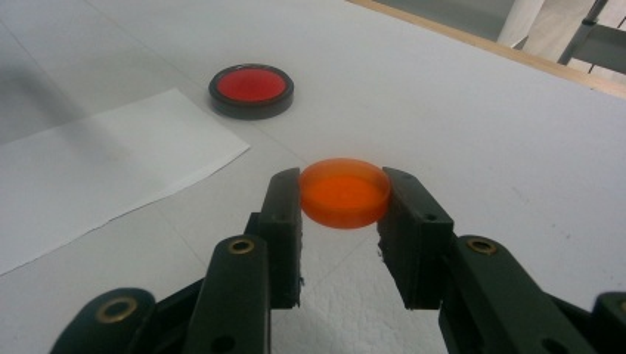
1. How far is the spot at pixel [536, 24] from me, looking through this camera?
About 224.1 cm.
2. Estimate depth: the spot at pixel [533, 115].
About 27.9 cm.
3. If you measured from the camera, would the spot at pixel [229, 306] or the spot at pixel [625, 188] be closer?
The spot at pixel [229, 306].
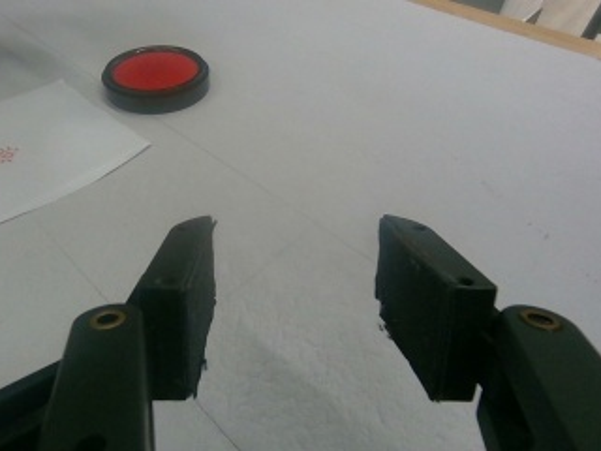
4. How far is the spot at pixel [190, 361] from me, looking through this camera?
About 7.4 cm.
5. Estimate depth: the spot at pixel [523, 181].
About 22.8 cm.
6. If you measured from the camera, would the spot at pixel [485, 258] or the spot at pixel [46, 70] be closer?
The spot at pixel [485, 258].
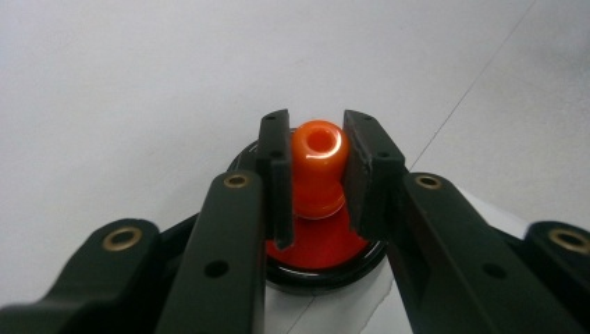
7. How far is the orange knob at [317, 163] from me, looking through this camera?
About 9.2 cm.
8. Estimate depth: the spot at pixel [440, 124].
About 15.8 cm.
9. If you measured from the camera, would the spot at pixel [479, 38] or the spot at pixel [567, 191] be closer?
The spot at pixel [567, 191].
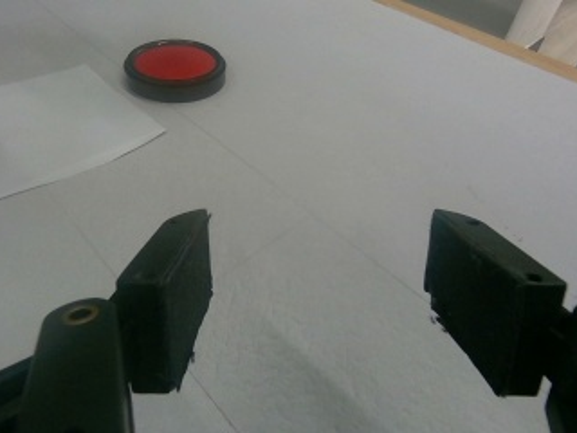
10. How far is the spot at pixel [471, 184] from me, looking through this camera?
About 22.8 cm.
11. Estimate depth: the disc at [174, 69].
About 26.3 cm.
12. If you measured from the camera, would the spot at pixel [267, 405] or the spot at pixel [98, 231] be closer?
The spot at pixel [267, 405].
